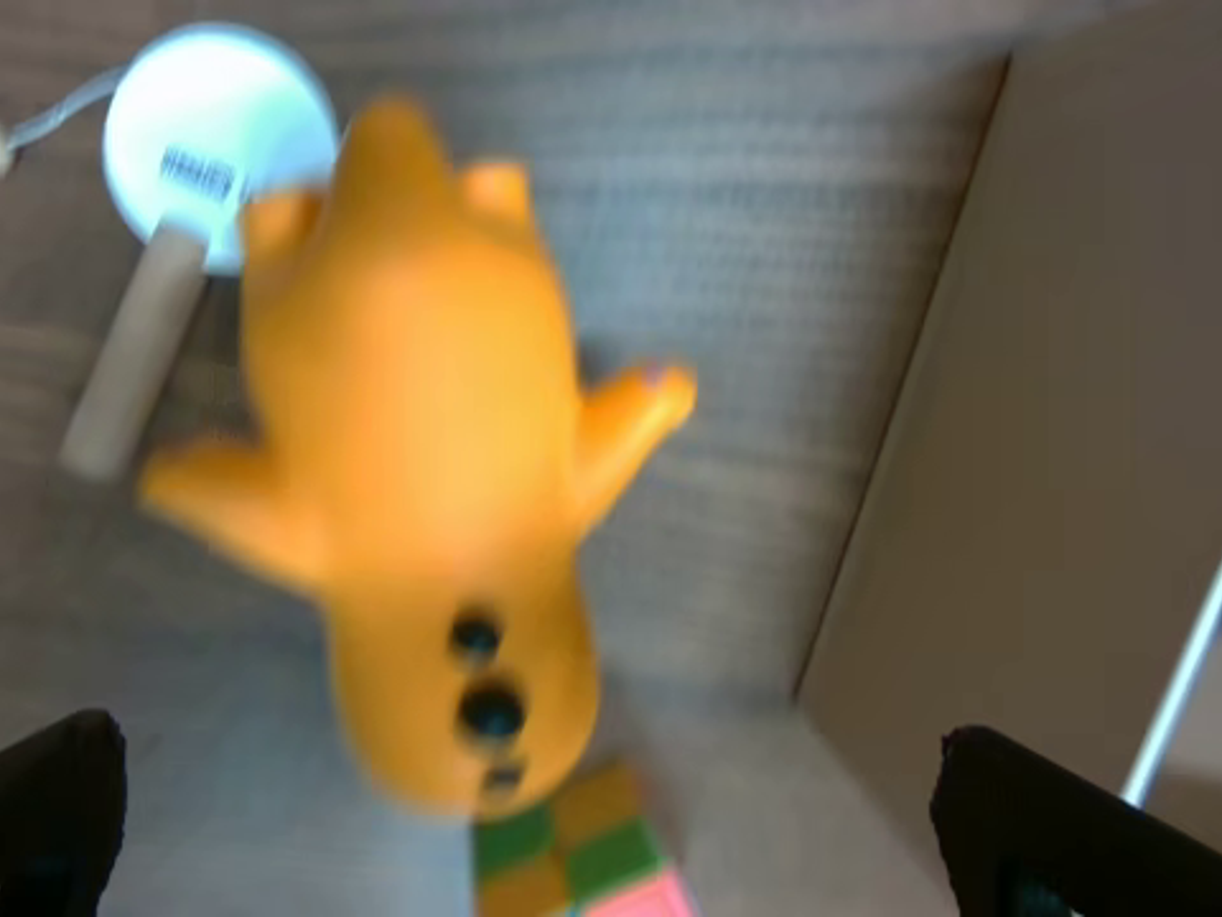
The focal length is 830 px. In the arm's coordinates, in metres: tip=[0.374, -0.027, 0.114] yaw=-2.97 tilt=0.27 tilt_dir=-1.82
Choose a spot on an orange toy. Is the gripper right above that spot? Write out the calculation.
Orange toy: at (428, 480)
Spot straight below the gripper: (494, 571)
Error right in the image ≈ -0.012 m
Error up in the image ≈ 0.017 m
Image right, in the arm's axes = (cos(yaw), sin(yaw)) = (cos(-2.97), sin(-2.97)) = (-0.985, -0.171)
Image up, in the arm's axes = (-sin(yaw), cos(yaw)) = (0.171, -0.985)
Move = error right · image right + error up · image up = -0.012 · (-0.985, -0.171) + 0.017 · (0.171, -0.985) = (0.015, -0.015) m
New position = tip + move = (0.374, -0.027) + (0.015, -0.015) = (0.389, -0.042) m
Distance to move = √(0.015² + (-0.015)²) = 0.021 m
Lined up (within 0.02 m)? 0.021 ≥ 0.02, so no
